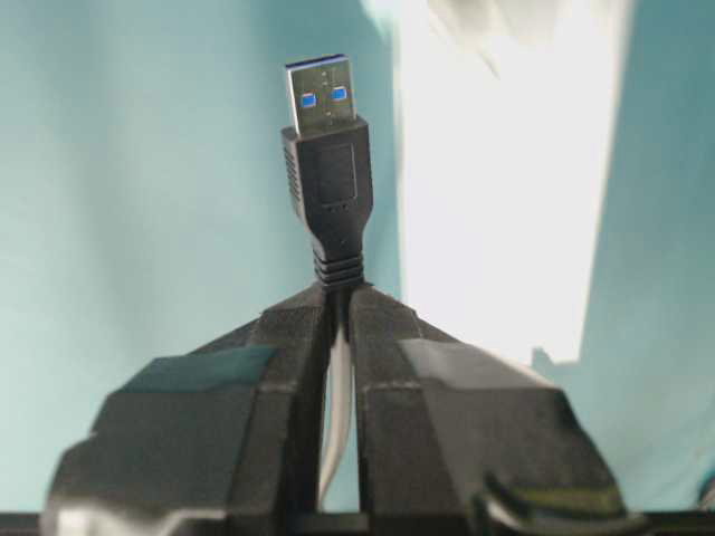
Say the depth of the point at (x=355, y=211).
Its depth is about 15.5cm.
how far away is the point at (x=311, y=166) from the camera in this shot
Close to 14.9cm.
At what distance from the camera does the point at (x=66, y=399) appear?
Somewhere near 29.5cm.
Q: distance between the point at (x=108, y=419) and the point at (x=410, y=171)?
My estimate is 17.8cm.
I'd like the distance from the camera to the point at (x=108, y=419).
Somewhere near 7.3cm.
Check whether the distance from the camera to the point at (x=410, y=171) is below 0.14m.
No
